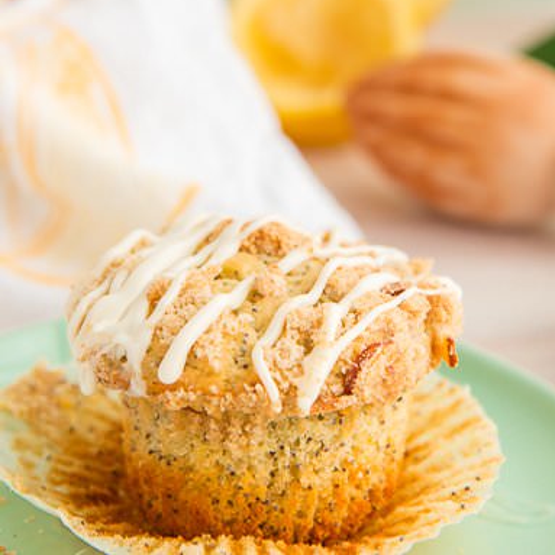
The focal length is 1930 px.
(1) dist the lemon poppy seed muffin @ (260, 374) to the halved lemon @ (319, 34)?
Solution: About 12.1 inches.
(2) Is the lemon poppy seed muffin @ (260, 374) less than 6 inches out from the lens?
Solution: Nope.
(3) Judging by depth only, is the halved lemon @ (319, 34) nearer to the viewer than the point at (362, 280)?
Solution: Nope.
